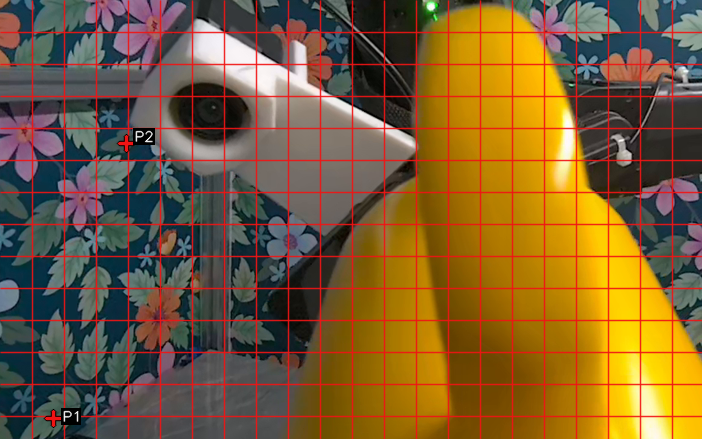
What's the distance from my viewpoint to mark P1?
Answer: It's about 80.3 cm away.
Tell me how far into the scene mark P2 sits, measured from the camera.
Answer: That's 83.4 cm.
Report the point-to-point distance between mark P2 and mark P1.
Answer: Estimated: 32.3 cm.
